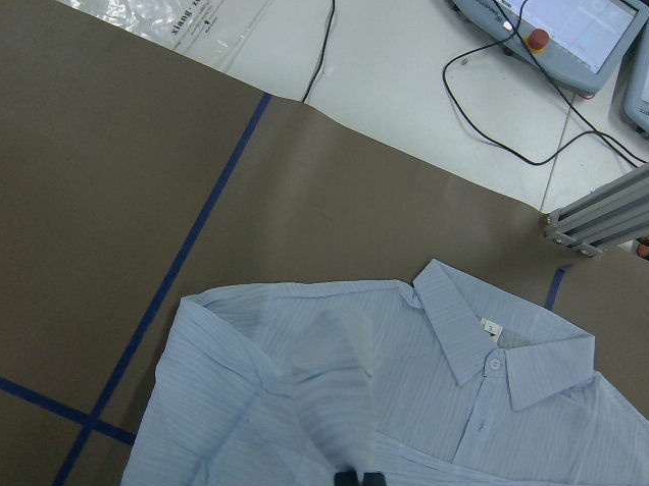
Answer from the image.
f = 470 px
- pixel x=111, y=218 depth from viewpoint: 49.9 centimetres
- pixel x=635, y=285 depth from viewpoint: 56.4 centimetres
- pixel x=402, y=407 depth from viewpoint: 48.8 centimetres
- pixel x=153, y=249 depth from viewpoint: 49.7 centimetres
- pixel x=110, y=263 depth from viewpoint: 48.7 centimetres
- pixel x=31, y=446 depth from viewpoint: 43.3 centimetres
